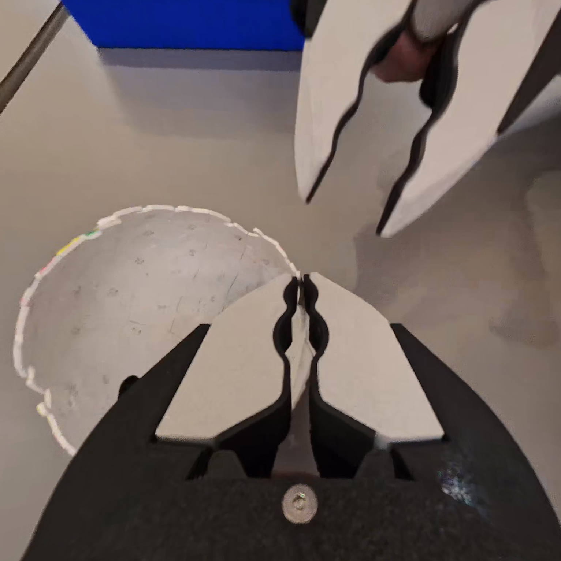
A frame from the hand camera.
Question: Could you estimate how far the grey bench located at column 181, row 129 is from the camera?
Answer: 30.7 cm.

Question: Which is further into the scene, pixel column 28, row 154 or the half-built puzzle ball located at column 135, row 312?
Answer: Pixel column 28, row 154.

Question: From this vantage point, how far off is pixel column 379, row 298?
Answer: 22.0 cm.

